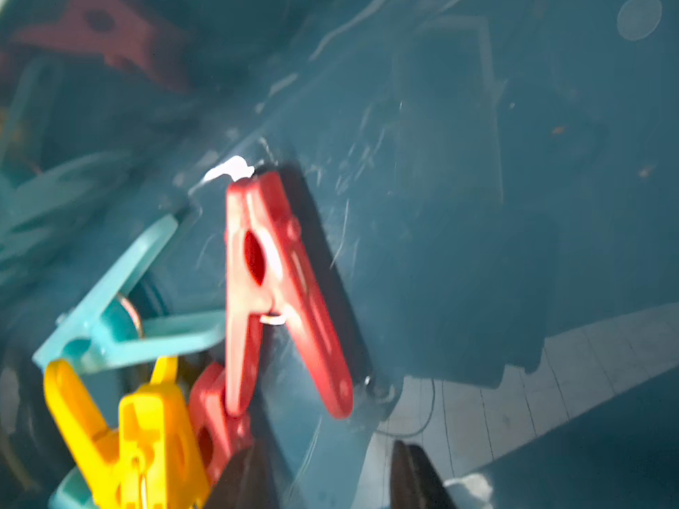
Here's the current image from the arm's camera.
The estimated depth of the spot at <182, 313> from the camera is 13 centimetres.
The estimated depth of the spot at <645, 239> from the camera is 10 centimetres.
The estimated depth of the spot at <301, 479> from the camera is 14 centimetres.
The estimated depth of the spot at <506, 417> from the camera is 12 centimetres.
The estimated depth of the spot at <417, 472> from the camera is 9 centimetres.
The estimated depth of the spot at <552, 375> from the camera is 11 centimetres.
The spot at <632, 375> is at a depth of 11 centimetres.
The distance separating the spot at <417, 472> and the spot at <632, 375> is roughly 5 centimetres.
